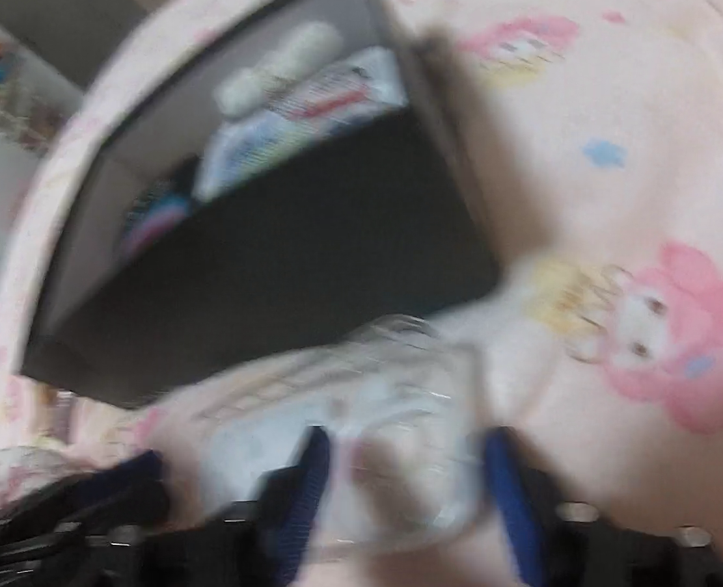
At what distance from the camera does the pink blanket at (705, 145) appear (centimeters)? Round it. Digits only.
13
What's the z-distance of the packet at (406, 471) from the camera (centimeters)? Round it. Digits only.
13
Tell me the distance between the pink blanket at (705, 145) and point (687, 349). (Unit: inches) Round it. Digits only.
4
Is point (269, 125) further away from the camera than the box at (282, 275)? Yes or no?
Yes
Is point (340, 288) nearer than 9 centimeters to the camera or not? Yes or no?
No
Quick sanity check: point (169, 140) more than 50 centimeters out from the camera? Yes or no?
No
